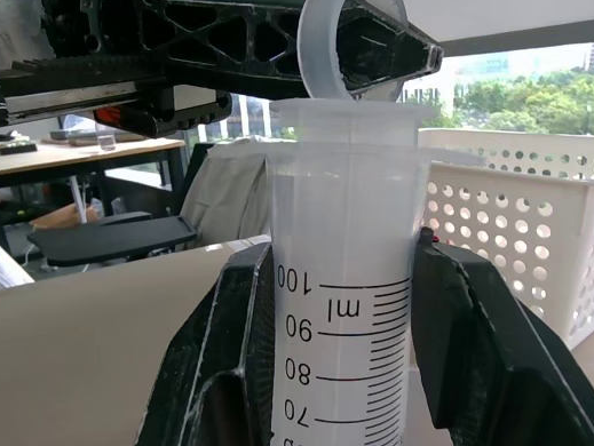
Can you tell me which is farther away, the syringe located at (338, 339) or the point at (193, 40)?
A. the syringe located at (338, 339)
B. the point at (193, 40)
B

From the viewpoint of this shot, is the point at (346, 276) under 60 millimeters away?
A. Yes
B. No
B

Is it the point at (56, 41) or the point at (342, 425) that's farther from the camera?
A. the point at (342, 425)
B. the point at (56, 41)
B

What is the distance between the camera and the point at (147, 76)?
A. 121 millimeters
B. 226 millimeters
A

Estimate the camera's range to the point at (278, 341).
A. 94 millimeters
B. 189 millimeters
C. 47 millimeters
A

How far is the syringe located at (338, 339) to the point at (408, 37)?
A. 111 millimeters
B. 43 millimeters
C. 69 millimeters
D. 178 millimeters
C

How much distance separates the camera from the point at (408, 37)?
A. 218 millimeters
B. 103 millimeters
B

